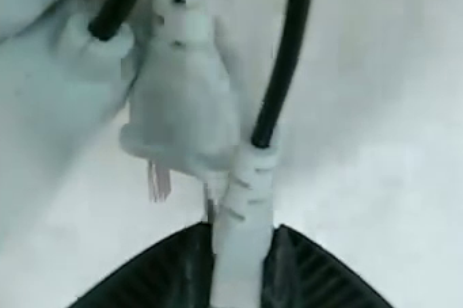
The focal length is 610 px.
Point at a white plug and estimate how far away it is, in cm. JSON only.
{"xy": [183, 126], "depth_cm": 11.0}
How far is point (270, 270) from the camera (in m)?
0.122
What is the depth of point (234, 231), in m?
0.122
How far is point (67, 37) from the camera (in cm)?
9.3
